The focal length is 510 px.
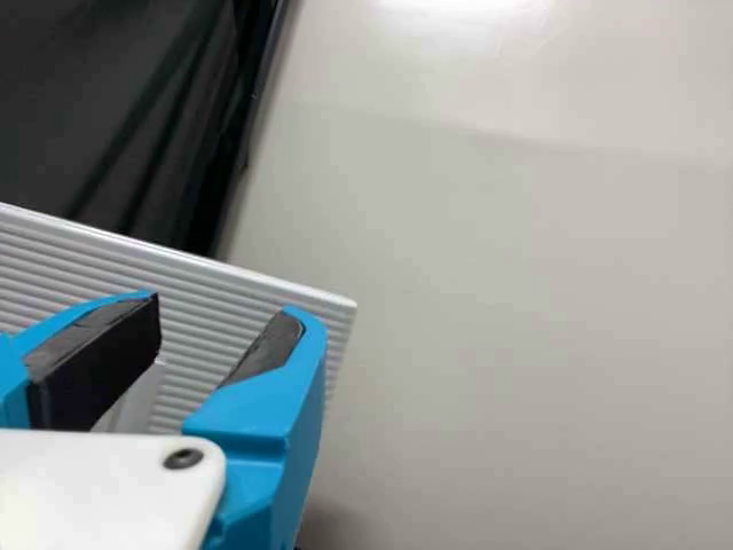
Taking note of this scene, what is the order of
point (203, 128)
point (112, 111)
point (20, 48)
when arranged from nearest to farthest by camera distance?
point (20, 48), point (112, 111), point (203, 128)

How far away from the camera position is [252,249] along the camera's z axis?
113.4 cm

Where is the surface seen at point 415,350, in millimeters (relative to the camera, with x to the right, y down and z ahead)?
(95, 147, 1003)

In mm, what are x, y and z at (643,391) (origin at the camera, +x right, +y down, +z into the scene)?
(471, 199, 882)

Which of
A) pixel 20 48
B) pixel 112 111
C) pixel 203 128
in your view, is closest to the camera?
pixel 20 48

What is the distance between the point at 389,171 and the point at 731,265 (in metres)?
0.630

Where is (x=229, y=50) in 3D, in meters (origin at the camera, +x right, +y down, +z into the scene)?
(-0.286, -0.469, 1.090)

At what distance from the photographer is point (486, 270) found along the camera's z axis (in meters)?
0.985

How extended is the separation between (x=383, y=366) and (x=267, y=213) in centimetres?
41.9

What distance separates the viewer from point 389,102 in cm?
108.9

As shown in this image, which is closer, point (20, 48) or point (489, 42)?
point (20, 48)

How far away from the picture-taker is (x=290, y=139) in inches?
45.08

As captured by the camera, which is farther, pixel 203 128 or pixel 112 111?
pixel 203 128

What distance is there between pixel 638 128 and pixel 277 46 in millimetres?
783

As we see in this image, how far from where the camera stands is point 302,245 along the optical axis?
3.613 feet

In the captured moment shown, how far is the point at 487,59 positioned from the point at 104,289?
2.958ft

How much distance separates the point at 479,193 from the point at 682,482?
23.76 inches

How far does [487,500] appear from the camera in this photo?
0.928 m

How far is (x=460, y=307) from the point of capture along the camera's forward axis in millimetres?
989

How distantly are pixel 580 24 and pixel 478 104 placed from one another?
9.38 inches

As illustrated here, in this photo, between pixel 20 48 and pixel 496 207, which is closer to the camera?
pixel 20 48

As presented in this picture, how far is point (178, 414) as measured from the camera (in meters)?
0.410

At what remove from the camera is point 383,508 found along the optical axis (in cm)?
97.7
